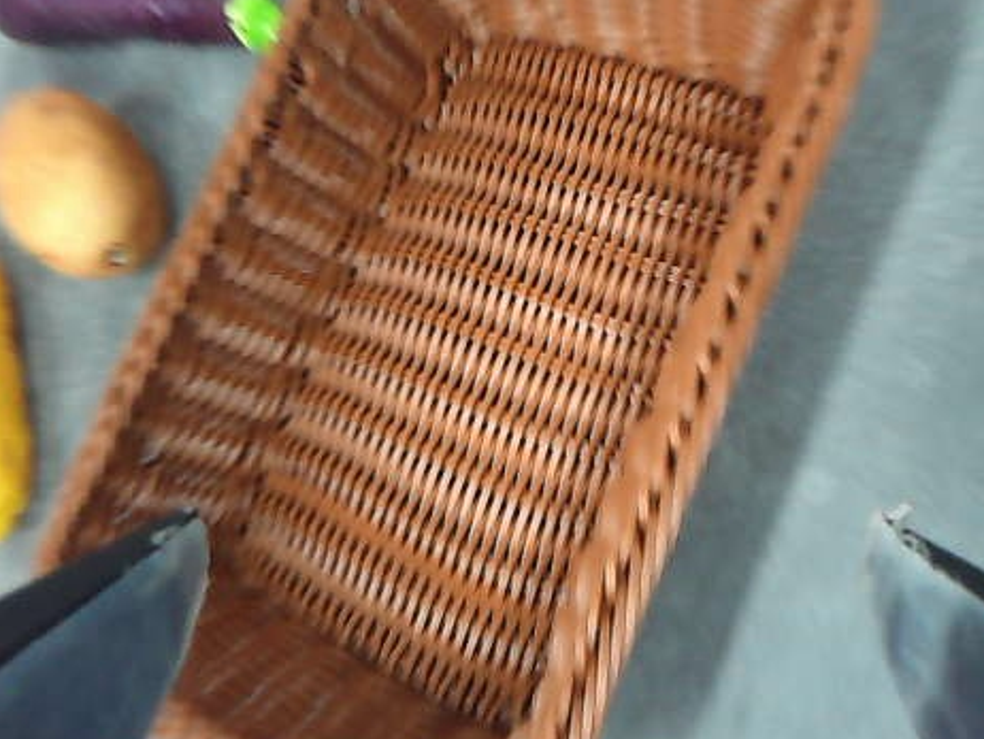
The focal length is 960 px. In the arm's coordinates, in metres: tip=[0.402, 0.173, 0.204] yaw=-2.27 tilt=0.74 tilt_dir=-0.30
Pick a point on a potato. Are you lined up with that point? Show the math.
Potato: pixel (75, 184)
Spot straight below the gripper: (747, 602)
Error right in the picture ≈ -0.238 m
Error up in the picture ≈ 0.153 m
Picture right, in the arm's axes = (cos(yaw), sin(yaw)) = (cos(-2.27), sin(-2.27)) = (-0.644, -0.765)
Picture up, in the arm's axes = (-sin(yaw), cos(yaw)) = (0.765, -0.644)
Move = error right × picture right + error up × picture up = -0.238 × (-0.644, -0.765) + 0.153 × (0.765, -0.644) = (0.270, 0.084) m
Goal = tip + move = (0.402, 0.173) + (0.270, 0.084) = (0.672, 0.257) m
Distance to move = √(0.270² + 0.084²) = 0.283 m
Lined up (within 0.02 m)? 0.283 ≥ 0.02, so no
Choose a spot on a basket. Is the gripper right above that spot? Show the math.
Basket: pixel (435, 354)
Spot straight below the gripper: (747, 602)
Error right in the picture ≈ -0.103 m
Error up in the picture ≈ 0.085 m
Picture right, in the arm's axes = (cos(yaw), sin(yaw)) = (cos(-2.27), sin(-2.27)) = (-0.644, -0.765)
Picture up, in the arm's axes = (-sin(yaw), cos(yaw)) = (0.765, -0.644)
Move = error right × picture right + error up × picture up = -0.103 × (-0.644, -0.765) + 0.085 × (0.765, -0.644) = (0.131, 0.024) m
Goal = tip + move = (0.402, 0.173) + (0.131, 0.024) = (0.533, 0.197) m
Distance to move = √(0.131² + 0.024²) = 0.133 m
Lined up (within 0.02 m)? 0.133 ≥ 0.02, so no
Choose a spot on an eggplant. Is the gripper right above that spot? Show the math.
Eggplant: pixel (64, 1)
Spot straight below the gripper: (747, 602)
Error right in the picture ≈ -0.272 m
Error up in the picture ≈ 0.249 m
Picture right, in the arm's axes = (cos(yaw), sin(yaw)) = (cos(-2.27), sin(-2.27)) = (-0.644, -0.765)
Picture up, in the arm's axes = (-sin(yaw), cos(yaw)) = (0.765, -0.644)
Move = error right × picture right + error up × picture up = -0.272 × (-0.644, -0.765) + 0.249 × (0.765, -0.644) = (0.366, 0.048) m
Goal = tip + move = (0.402, 0.173) + (0.366, 0.048) = (0.768, 0.221) m
Distance to move = √(0.366² + 0.048²) = 0.369 m
Lined up (within 0.02 m)? 0.369 ≥ 0.02, so no
